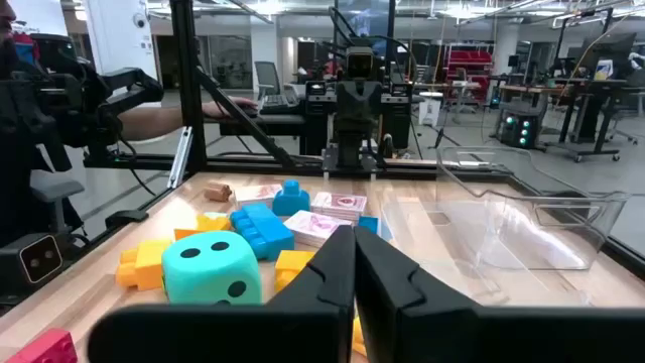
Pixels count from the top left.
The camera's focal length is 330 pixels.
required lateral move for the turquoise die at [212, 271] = Left.
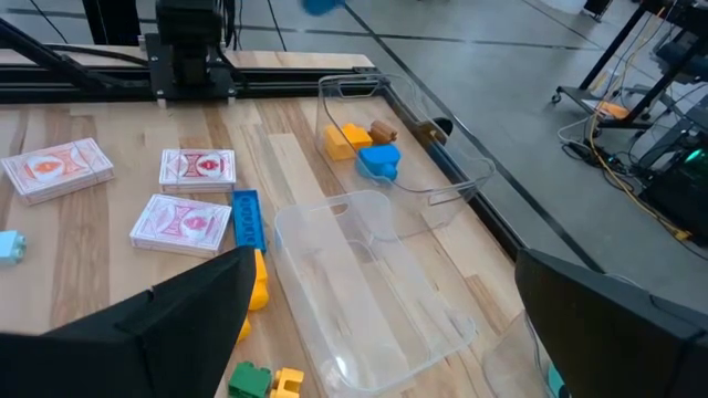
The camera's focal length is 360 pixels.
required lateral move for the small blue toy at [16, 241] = Left.
